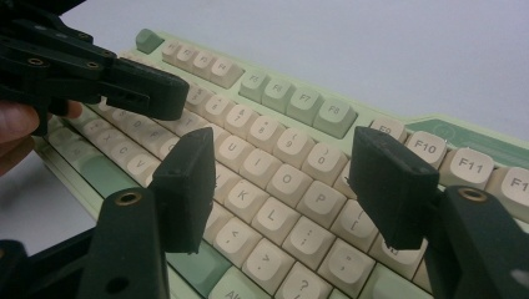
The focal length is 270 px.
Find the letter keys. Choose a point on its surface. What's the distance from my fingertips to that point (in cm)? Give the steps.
Where the fingertips would meet: pixel (285, 165), depth ≈ 11.2 cm
Letter keys: pixel (283, 185), depth ≈ 13.5 cm
Forward = object depth − fingertip depth = 13.5 − 11.2 = 2.3 cm
Right of the fingertips ≈ 0.1 cm
Down from the fingertips ≈ 1.1 cm
Total distance = √(forward² + right² + down²) = √(2.3² + 0.1² + 1.1²) = 2.6 cm
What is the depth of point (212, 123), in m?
0.165
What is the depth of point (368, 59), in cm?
22.1
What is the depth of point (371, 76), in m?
0.210
